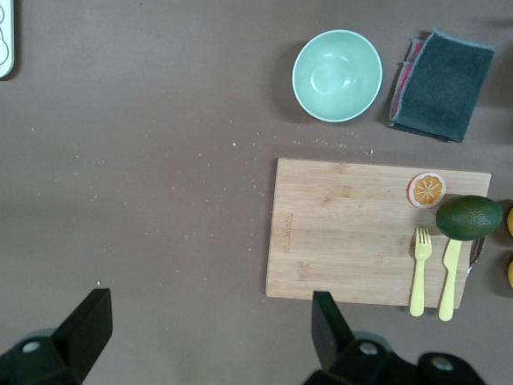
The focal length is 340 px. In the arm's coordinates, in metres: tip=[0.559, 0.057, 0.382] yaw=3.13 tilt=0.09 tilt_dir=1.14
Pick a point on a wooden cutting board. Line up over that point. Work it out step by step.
Wooden cutting board: pixel (345, 221)
Going straight down, the gripper lands at: (237, 164)
Gap right in the picture: about 0.171 m
Gap up in the picture: about -0.090 m
Picture right, in the arm's axes = (cos(yaw), sin(yaw)) = (cos(3.13), sin(3.13)) = (-1.000, 0.012)
Picture up, in the arm's axes = (-sin(yaw), cos(yaw)) = (-0.012, -1.000)
Move = gap right * picture right + gap up * picture up = 0.171 * (-1.000, 0.012) + (-0.090) * (-0.012, -1.000) = (-0.170, 0.092) m
Goal = tip + move = (0.559, 0.057) + (-0.170, 0.092) = (0.389, 0.149) m
Distance to move = sqrt((-0.170)^2 + 0.092^2) = 0.193 m
Lined up before the move (within 0.02 m)? 0.193 >= 0.02, so no
